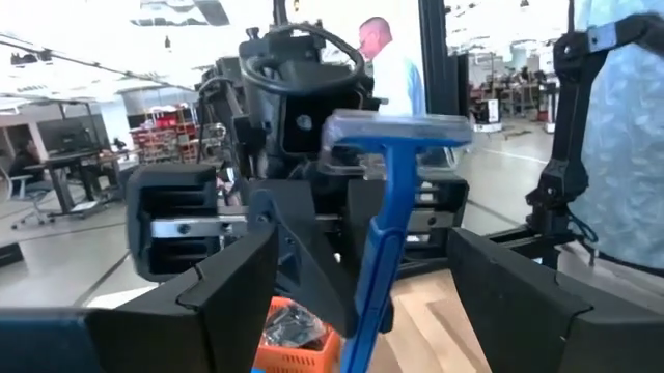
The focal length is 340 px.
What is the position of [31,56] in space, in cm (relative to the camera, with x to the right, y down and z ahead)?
(-396.3, -174.5, 435.9)

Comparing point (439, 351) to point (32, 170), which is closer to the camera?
point (439, 351)

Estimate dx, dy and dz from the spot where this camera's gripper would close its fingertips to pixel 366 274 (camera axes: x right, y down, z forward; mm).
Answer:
(1, 10, 4)

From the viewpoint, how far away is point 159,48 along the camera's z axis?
4.548 meters

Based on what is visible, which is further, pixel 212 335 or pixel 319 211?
pixel 319 211

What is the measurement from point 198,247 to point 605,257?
8.780ft

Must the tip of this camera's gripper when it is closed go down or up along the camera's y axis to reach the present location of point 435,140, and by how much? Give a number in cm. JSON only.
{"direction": "up", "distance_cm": 3.2}

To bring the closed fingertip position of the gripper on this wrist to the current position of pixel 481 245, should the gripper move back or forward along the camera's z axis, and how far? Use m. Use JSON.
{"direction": "back", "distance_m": 0.021}

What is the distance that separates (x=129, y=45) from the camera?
445.2 centimetres

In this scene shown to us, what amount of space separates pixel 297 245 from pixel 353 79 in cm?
10.1

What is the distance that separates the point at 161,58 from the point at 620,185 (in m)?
5.176

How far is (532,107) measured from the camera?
5286mm

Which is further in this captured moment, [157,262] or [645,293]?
[645,293]

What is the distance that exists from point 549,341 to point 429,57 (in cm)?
61.5

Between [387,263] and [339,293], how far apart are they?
0.097 ft

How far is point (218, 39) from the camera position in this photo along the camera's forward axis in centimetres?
465.1

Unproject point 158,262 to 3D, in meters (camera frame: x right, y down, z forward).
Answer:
(-0.094, 0.039, 0.178)

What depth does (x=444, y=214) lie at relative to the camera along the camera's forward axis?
213mm

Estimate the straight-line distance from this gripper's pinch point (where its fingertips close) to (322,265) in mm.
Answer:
36

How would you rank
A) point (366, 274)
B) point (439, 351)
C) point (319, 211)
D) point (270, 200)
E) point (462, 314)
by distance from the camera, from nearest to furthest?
point (366, 274) < point (270, 200) < point (319, 211) < point (439, 351) < point (462, 314)

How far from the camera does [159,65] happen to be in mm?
4629

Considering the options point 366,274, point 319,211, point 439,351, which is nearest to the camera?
point 366,274

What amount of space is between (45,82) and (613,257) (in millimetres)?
6447

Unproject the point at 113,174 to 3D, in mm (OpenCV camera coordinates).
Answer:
(-3279, -222, 4952)

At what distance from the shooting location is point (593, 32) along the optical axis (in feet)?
1.868

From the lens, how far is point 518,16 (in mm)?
4938

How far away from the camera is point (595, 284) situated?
6.593ft
